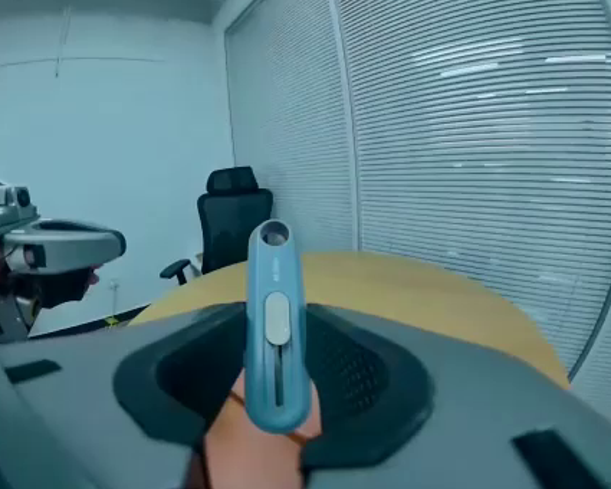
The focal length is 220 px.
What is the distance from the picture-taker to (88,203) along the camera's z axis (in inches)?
42.84

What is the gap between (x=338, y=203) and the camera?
1.08 metres

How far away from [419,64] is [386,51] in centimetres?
15.6

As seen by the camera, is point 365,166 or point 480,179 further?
point 365,166

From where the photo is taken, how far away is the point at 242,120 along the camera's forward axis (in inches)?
55.73

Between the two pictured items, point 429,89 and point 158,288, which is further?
point 158,288

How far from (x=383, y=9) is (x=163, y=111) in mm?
1660

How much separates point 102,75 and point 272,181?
1.57 meters

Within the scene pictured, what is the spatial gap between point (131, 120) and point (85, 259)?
5.799ft

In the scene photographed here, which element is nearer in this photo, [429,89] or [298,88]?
[429,89]

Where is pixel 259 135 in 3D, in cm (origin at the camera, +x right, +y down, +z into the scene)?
(-31.1, -74.1, 134.2)

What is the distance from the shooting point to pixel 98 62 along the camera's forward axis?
0.82 m

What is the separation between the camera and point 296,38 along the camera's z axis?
2.845 feet

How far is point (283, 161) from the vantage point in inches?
49.44

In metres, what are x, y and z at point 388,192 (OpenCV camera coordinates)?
(0.358, -0.213, 0.883)

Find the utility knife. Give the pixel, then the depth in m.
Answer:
(275, 327), 0.104 m

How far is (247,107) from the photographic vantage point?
1326 millimetres

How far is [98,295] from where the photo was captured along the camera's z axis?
49.08 inches
